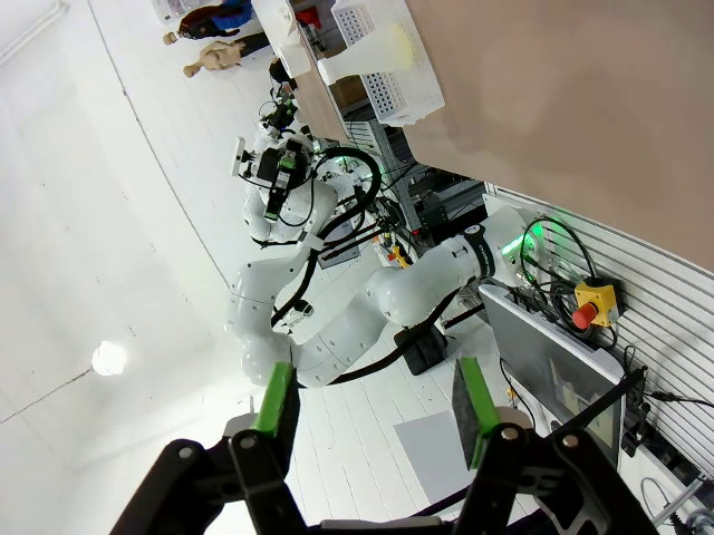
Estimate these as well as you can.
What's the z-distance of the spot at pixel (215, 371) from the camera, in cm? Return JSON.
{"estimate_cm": 417}
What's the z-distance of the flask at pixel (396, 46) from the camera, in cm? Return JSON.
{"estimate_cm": 62}
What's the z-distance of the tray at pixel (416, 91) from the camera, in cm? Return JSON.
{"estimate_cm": 66}
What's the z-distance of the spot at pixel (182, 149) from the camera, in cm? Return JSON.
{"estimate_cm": 381}
